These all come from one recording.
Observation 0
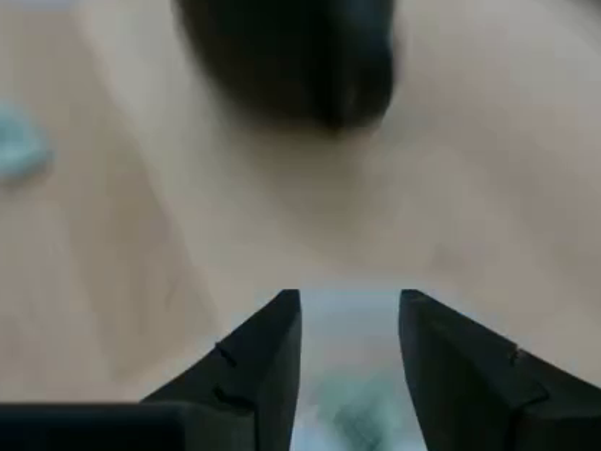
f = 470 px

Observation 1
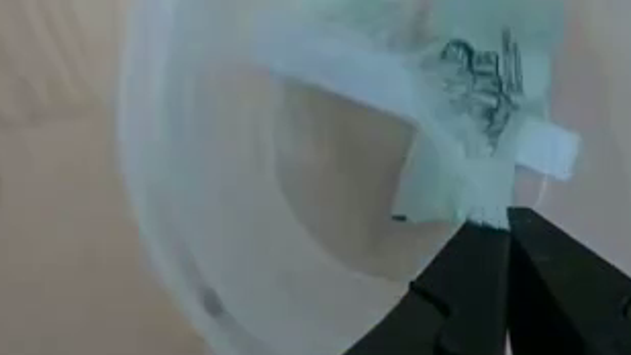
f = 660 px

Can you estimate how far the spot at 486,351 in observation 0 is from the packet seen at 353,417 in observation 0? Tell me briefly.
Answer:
I'd say 4.8in.
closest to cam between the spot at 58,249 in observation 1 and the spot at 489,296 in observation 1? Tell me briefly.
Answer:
The spot at 489,296 in observation 1, by the look of it.
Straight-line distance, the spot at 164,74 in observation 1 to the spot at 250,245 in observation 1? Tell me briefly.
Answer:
Around 1.6in.
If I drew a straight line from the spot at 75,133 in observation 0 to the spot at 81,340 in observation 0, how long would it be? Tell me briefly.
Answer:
Around 4.7in, point to point.
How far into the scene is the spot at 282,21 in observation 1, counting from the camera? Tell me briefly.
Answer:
It's roughly 6.0in from the lens.
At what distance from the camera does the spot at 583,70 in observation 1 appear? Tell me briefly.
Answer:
Estimated at 6.2in.
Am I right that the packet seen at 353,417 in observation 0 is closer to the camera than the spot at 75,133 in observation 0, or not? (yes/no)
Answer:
yes
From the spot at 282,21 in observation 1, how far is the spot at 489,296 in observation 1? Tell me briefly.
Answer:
Around 3.9in.
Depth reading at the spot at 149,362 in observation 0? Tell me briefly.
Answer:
The spot at 149,362 in observation 0 sits about 7.6in away.
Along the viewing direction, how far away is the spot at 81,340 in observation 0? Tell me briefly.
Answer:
I'd say 7.8in.
